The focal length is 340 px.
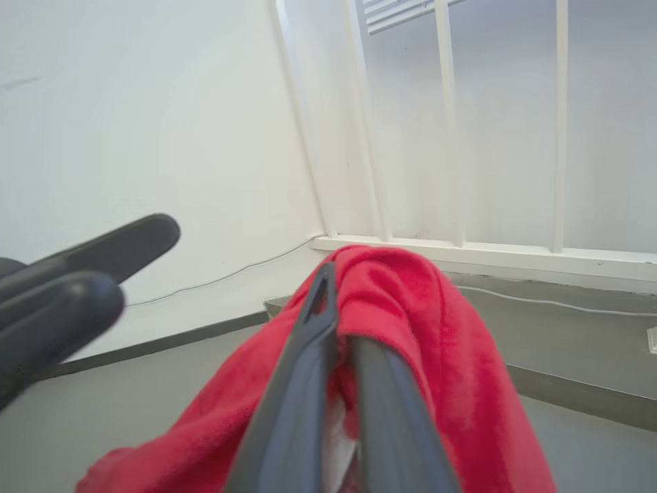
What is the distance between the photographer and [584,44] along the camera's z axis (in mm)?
665

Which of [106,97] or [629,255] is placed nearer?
[629,255]

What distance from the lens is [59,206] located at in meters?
0.881

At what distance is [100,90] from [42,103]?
0.141m

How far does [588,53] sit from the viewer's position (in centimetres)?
66.8

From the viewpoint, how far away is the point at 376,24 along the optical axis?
74.7 centimetres

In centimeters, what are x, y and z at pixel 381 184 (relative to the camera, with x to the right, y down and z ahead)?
(13.5, -15.5, 84.2)

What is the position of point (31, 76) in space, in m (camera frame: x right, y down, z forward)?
(-0.692, -0.397, 0.748)

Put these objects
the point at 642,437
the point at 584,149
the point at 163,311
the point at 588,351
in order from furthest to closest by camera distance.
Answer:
the point at 163,311
the point at 584,149
the point at 588,351
the point at 642,437

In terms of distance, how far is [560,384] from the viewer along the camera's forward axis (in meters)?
0.605

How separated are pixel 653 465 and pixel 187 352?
1109 millimetres

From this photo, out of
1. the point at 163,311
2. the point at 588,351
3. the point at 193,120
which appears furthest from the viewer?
the point at 163,311

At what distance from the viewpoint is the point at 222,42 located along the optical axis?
80.1 centimetres

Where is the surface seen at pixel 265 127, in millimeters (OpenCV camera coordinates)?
(-166, -317, 894)

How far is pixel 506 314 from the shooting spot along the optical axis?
2.595ft

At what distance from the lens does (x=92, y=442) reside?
786 mm

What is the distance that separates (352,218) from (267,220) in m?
0.257

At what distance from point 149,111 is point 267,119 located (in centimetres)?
29.3

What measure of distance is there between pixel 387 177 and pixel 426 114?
21.8 centimetres

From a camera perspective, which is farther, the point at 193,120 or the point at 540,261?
the point at 193,120

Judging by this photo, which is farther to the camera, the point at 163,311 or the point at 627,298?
the point at 163,311

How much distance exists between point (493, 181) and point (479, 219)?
119mm

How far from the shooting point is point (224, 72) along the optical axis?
0.827 meters
